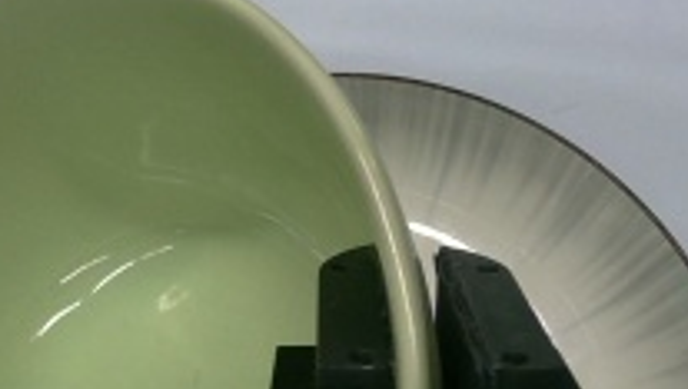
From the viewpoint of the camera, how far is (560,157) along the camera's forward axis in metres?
0.171

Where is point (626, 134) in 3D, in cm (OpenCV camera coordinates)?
(7.9, -1.6, 20.4)

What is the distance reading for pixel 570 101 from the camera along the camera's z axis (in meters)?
0.210

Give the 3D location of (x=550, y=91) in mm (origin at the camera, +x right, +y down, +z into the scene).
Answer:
(60, -30, 213)

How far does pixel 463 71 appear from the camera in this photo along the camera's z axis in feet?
0.719

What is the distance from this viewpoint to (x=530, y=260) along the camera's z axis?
180 millimetres

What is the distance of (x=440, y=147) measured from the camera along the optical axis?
7.36 inches

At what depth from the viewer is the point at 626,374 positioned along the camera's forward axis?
0.526 ft

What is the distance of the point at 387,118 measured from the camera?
0.624ft

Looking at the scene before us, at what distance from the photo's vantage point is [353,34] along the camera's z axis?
9.05 inches

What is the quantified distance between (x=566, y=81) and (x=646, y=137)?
28 mm

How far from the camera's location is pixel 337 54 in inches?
8.92

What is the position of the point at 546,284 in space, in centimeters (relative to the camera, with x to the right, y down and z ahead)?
(5.0, 2.2, 17.7)
